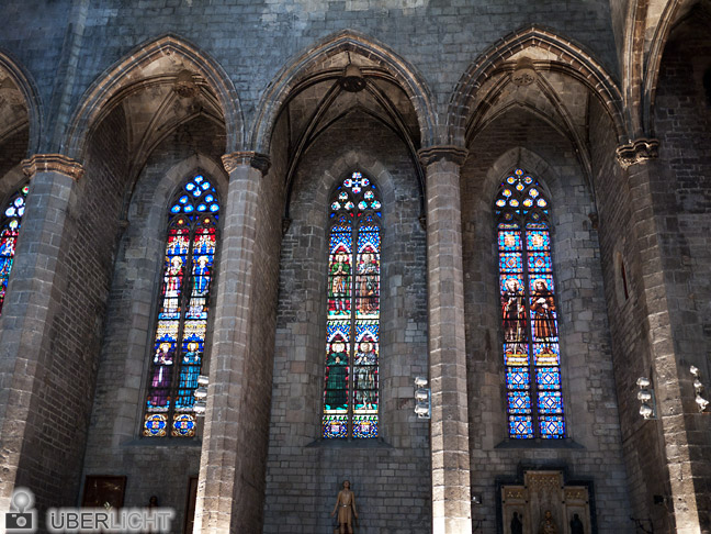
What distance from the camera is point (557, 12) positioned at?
50.5 feet

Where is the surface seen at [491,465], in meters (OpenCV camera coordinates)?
(2.61, 3.81, 15.20)

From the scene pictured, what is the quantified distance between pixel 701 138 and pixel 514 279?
15.5ft

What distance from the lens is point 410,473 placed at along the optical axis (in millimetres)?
15328

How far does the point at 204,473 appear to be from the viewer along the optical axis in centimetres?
1249

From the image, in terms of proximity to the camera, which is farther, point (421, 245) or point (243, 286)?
point (421, 245)

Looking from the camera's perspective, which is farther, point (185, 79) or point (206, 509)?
point (185, 79)

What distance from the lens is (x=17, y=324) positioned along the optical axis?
1359 cm

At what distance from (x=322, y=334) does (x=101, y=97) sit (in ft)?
21.5

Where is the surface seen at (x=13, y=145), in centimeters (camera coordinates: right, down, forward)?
(-796, -282, 1839)

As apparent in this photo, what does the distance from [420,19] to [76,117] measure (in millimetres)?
7017

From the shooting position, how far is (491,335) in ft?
53.6

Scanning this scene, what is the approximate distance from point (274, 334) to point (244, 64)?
552cm

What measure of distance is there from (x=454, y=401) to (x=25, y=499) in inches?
286

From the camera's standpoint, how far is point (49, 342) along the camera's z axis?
14.1 meters

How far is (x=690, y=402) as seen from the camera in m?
11.9

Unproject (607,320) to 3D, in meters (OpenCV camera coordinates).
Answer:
(5.15, 1.09, 16.14)

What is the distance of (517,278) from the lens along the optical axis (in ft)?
56.1

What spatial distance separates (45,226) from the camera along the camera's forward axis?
14.4 metres

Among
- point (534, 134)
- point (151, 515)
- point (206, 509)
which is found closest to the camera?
point (206, 509)

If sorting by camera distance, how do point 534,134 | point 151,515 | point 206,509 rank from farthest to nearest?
point 534,134 → point 151,515 → point 206,509

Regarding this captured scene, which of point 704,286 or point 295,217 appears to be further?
point 295,217

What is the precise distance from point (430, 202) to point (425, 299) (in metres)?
3.02
